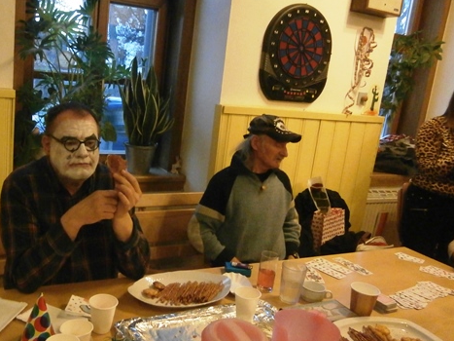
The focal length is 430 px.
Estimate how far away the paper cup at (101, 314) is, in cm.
109.7
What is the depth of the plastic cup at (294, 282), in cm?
134.6
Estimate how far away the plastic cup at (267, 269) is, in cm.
139.1
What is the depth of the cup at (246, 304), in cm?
121.7
